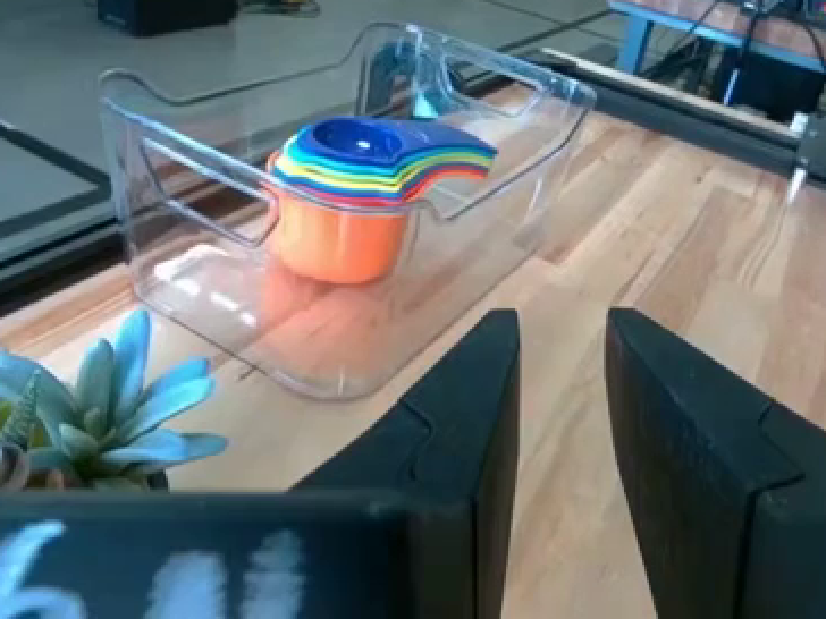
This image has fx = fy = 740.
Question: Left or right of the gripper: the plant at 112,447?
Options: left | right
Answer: left

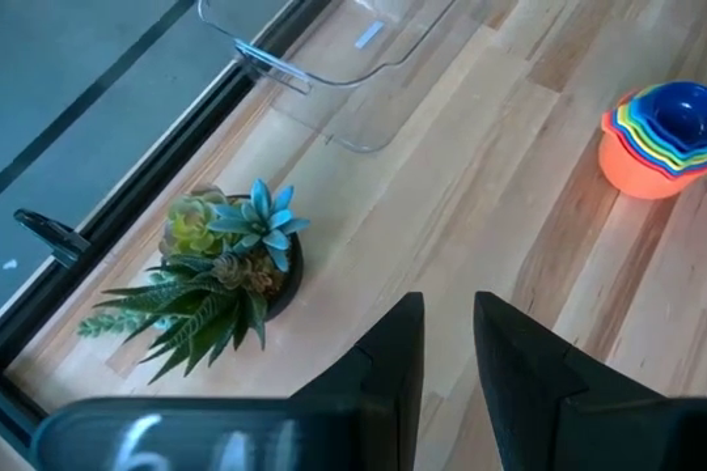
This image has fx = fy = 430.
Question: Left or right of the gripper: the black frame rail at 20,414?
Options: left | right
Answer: left

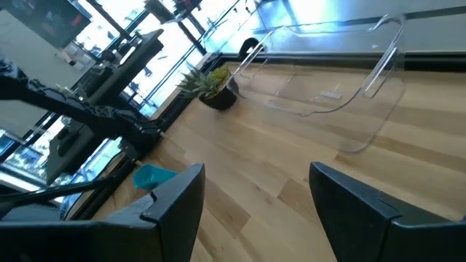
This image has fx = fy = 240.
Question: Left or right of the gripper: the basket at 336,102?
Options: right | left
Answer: right

